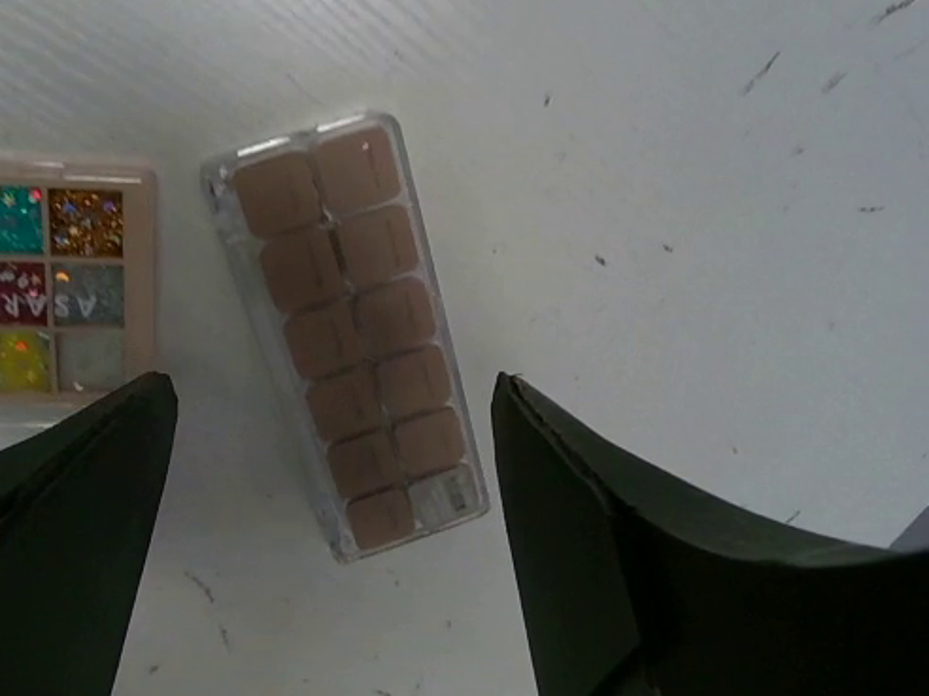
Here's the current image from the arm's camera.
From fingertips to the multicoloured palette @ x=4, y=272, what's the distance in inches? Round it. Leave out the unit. 4
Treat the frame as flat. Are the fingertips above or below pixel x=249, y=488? above
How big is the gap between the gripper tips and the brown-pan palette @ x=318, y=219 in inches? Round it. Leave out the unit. 2
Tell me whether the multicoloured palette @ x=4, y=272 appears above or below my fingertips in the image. above
